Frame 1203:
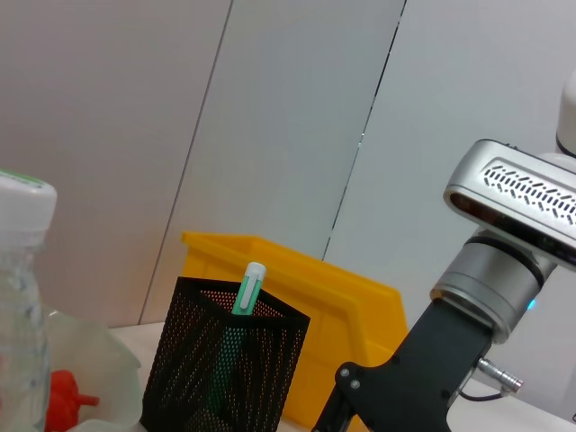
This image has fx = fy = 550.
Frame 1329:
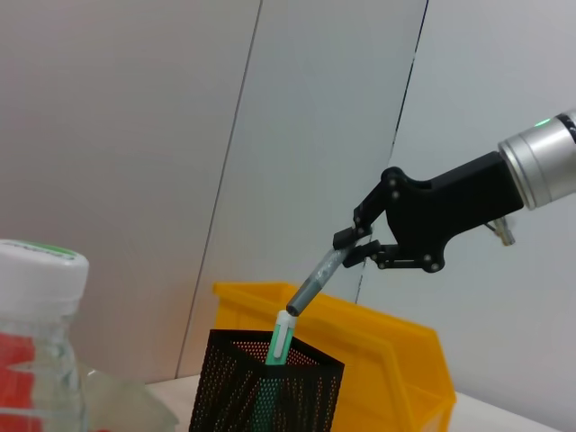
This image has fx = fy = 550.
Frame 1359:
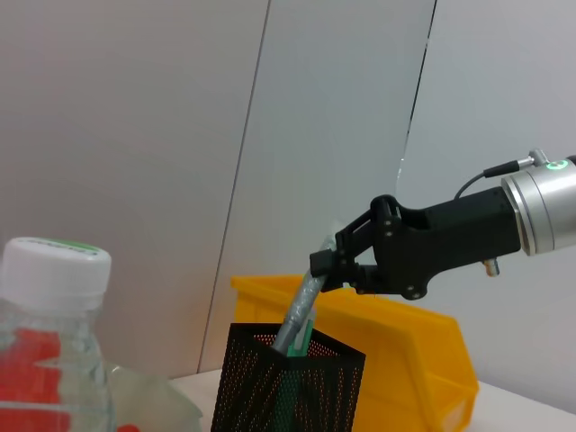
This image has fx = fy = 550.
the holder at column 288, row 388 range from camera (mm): 350
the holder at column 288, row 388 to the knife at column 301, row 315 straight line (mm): 64
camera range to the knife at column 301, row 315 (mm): 401
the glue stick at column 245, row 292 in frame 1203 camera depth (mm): 412
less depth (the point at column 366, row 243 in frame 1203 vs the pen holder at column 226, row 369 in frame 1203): pen holder at column 226, row 369 in frame 1203
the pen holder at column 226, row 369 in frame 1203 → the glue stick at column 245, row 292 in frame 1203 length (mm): 73
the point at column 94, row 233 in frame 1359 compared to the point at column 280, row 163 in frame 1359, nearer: point at column 94, row 233 in frame 1359
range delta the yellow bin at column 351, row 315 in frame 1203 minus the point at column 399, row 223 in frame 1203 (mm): -448
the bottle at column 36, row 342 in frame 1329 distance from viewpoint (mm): 166
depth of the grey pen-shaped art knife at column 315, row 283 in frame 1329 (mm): 422
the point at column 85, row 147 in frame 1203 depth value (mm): 470
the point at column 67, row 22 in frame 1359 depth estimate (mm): 414
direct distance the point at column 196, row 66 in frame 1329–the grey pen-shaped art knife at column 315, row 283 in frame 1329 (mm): 249
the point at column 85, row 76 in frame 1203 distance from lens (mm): 449
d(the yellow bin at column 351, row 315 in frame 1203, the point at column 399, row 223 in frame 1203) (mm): 473
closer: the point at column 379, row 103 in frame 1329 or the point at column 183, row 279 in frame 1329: point at column 183, row 279 in frame 1329
